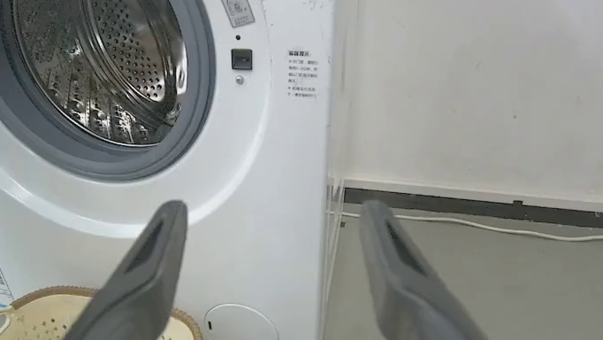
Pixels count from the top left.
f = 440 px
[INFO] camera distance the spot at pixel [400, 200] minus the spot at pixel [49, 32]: 442 mm
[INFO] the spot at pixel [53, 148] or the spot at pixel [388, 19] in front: the spot at pixel [53, 148]
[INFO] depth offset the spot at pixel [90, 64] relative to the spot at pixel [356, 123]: -279 mm
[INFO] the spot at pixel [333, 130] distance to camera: 478 mm
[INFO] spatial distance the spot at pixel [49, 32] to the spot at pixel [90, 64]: 103 mm
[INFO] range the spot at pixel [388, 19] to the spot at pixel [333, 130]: 522 mm
